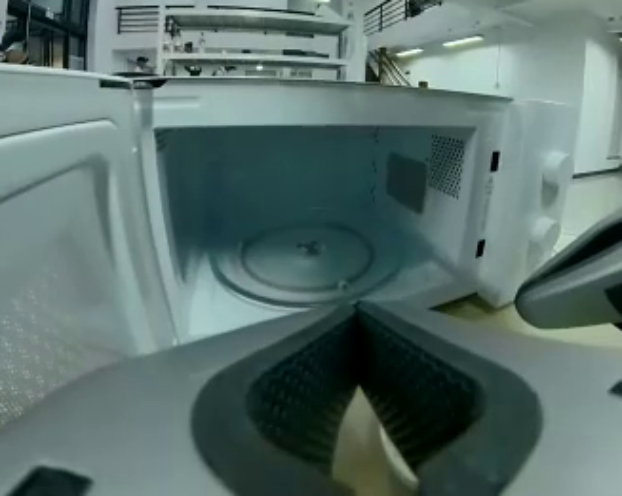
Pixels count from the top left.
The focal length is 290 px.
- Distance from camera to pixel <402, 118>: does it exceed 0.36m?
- No.
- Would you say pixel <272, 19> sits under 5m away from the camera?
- Yes.
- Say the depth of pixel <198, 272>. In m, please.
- Around 0.34m.
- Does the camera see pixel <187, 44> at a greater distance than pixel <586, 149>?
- No.
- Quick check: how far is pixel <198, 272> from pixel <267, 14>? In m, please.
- Around 2.93m.
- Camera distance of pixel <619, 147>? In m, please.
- Around 3.49m.
